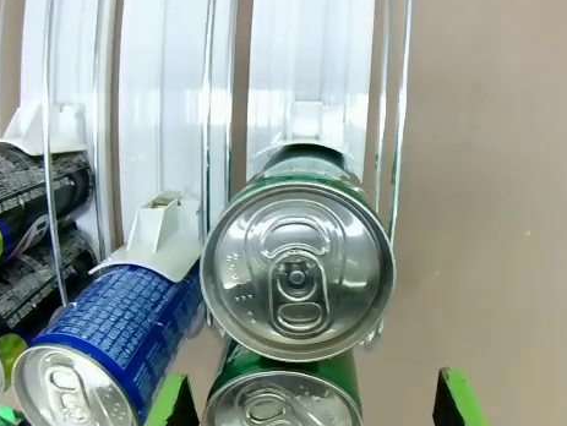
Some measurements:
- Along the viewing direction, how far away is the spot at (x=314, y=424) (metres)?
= 0.127
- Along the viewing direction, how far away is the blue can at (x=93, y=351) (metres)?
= 0.132
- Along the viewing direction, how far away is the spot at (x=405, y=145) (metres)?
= 0.243
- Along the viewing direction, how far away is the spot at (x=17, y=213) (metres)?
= 0.172
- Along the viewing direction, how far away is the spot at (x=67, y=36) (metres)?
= 0.233
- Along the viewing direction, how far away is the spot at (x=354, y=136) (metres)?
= 0.238
